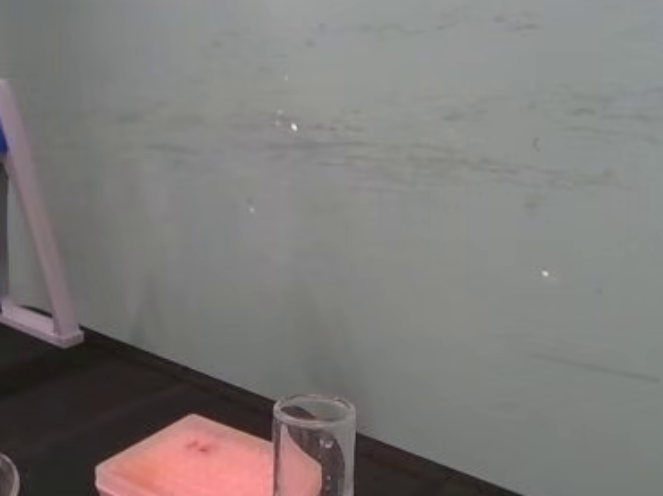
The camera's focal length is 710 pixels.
Is the spot at column 363, row 140 less than 0.42 metres away from where the picture was taken?
No.
The spot at column 569, row 313 and the spot at column 122, row 316: which is further from the camera?
The spot at column 122, row 316.
Measure how much further back the spot at column 149, row 322 is relative to the spot at column 370, row 182.
Roughly 0.363 metres.
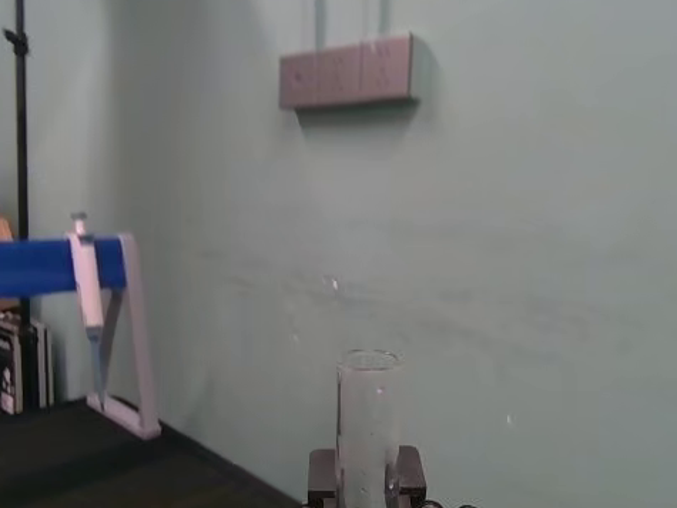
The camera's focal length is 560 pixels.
Is the tube at column 369, row 438 less than 0.1 metres away from where the picture was taken?
No.
The spot at column 462, row 266 and the spot at column 300, row 199: which is further from the camera?
The spot at column 300, row 199.
Measure how much further back the spot at column 9, row 116 is relative to the spot at column 382, row 250.
Roughly 1.027 metres.
